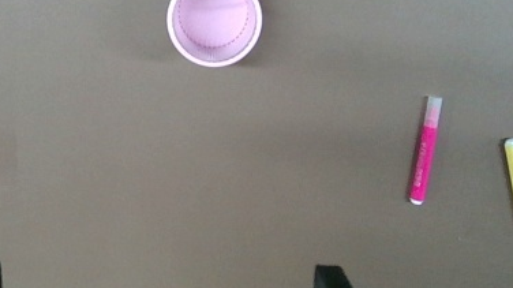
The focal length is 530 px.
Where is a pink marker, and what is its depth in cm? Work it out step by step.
Position in the image: (434, 104)
Edge pixels: (416, 204), (435, 98)
Span in pixels = √((435 − 416)² + (204 − 98)²) = 108 px
Actual span ≈ 12.9 cm
Depth = focal length × actual span / span in pixels = 530 × 12.9 / 108 = 63.3 cm
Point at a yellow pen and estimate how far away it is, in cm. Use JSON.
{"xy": [512, 146], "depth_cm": 61.3}
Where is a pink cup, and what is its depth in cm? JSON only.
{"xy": [216, 15], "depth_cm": 58.9}
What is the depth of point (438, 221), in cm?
64.3
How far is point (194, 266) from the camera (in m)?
0.662
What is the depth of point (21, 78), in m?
0.614
